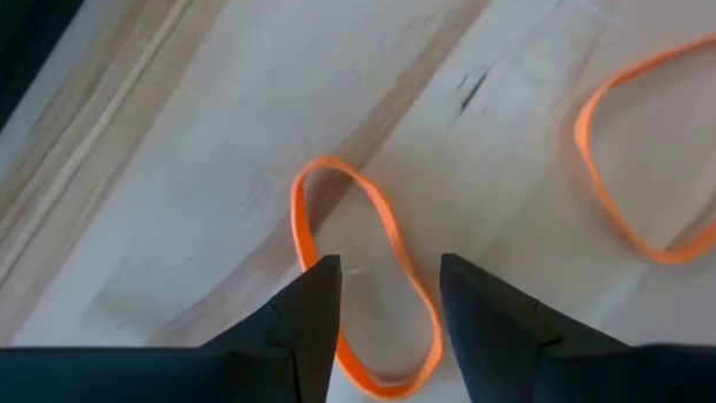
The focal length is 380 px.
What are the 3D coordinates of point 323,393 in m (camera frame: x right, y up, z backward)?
(-0.007, -0.041, -0.079)

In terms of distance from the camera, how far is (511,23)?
108 millimetres

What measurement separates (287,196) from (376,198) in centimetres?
2.7

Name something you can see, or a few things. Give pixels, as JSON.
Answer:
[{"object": "orange rubber band", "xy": [370, 263]}]

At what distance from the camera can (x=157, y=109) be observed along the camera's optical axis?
0.367 feet

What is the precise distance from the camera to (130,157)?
0.113m

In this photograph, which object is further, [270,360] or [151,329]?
[151,329]

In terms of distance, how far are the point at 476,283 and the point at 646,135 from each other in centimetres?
7.5

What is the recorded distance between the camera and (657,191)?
110 millimetres

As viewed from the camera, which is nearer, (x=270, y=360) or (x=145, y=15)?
(x=270, y=360)

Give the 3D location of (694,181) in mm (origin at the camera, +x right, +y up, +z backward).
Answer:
(100, 6, -110)

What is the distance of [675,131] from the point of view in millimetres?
109

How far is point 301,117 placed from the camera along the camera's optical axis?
0.111m

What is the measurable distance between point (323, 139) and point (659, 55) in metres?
0.100

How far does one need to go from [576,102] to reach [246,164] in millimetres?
99

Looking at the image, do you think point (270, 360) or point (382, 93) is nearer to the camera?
point (270, 360)

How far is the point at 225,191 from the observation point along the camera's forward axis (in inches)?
4.47

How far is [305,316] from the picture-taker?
67 millimetres
